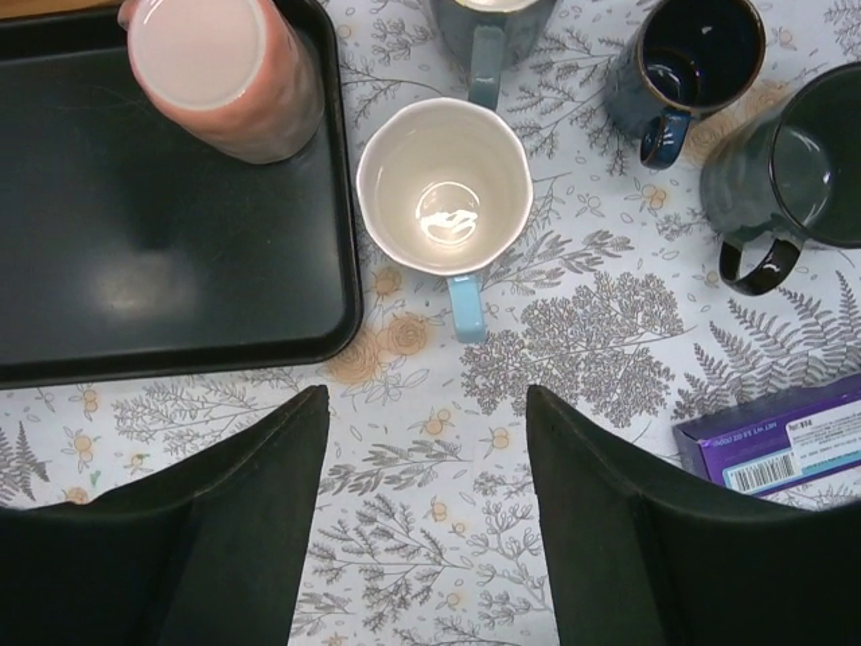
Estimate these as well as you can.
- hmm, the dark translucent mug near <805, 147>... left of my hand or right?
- right
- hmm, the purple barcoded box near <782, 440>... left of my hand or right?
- right
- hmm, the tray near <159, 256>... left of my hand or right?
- left
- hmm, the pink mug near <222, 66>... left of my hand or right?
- left
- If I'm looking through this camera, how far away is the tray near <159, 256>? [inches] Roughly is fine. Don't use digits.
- fifteen inches
